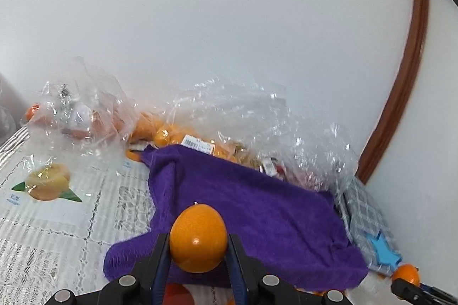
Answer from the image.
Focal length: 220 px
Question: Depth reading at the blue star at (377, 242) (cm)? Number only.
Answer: 37.5

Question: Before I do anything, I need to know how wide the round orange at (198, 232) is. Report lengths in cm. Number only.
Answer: 2.9

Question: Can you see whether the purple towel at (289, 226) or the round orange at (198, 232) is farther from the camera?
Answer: purple towel

